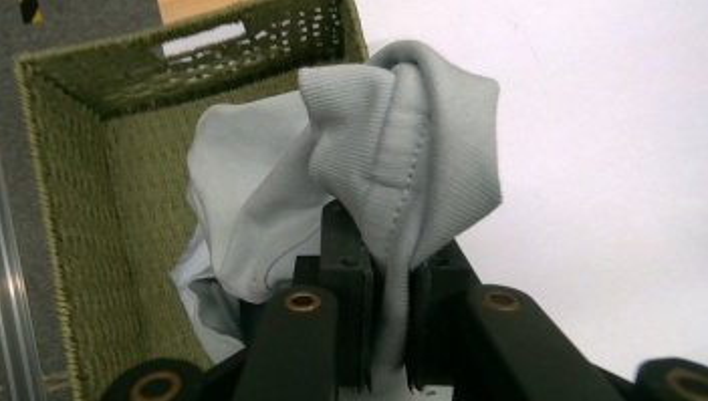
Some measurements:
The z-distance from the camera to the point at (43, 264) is 1069 mm.
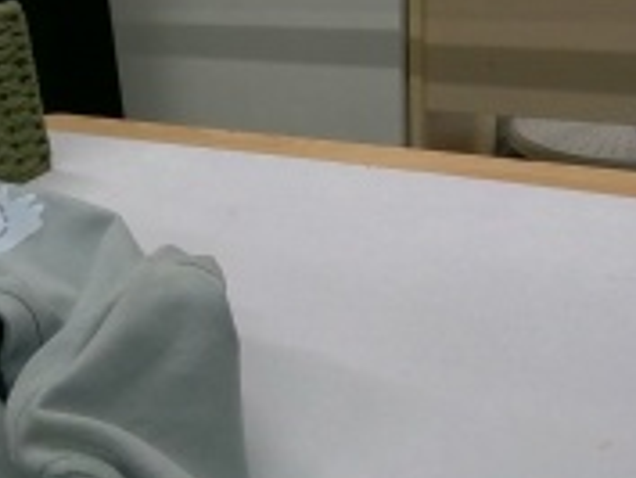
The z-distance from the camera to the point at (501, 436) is 279 mm.
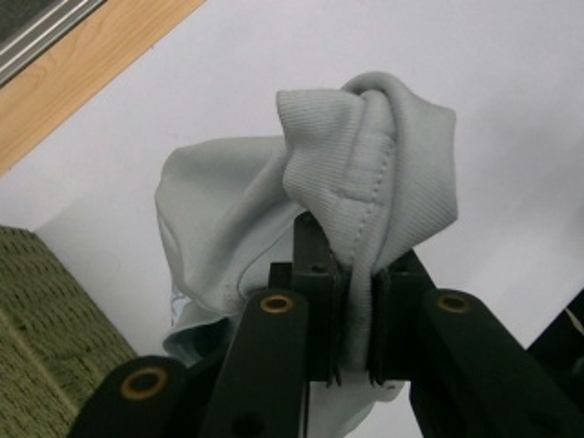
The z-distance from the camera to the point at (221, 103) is 431 mm.
